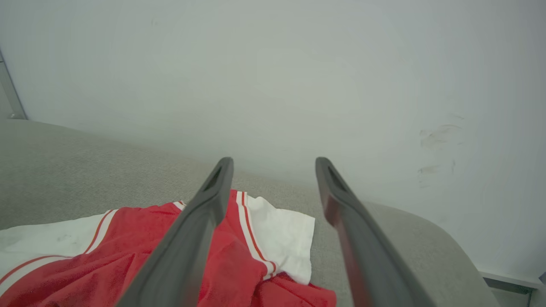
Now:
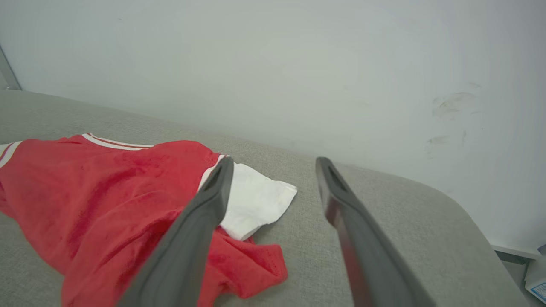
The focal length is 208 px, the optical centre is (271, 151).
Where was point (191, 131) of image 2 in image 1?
[188, 163]
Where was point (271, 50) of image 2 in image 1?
[266, 87]
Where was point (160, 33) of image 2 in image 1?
[164, 70]
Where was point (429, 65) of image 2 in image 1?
[413, 100]
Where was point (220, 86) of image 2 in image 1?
[218, 118]
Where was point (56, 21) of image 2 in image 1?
[66, 56]
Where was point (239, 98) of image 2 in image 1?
[237, 129]
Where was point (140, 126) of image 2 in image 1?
[140, 158]
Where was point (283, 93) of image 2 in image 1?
[278, 125]
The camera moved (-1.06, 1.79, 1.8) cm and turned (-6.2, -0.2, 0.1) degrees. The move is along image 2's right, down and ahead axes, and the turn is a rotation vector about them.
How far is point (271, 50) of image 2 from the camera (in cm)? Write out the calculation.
Same point in image 1: (266, 87)
Lens distortion: small
Without the rotation = (266, 87) rotated by (6.2, 0.2, -0.1) degrees = (266, 61)
Parallax in y = 61 − 50 = 11 px
Pixels from centre = 61 − 151 = -90 px
Depth = (focal length × move down − pixels from centre × move ahead) ÷ parallax = (208 × 1.79 − (-90) × 1.8) ÷ 11 = (372.32 − (-162)) ÷ 11 = 534.32 ÷ 11 = 48.6 cm
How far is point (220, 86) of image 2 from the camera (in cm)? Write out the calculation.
Same point in image 1: (218, 118)
Lens distortion: small
Without the rotation = (218, 118) rotated by (6.2, 0.2, -0.1) degrees = (217, 95)
Parallax in y = 95 − 86 = 9 px, too small to triangulate
Depth ≈ 55.4 cm
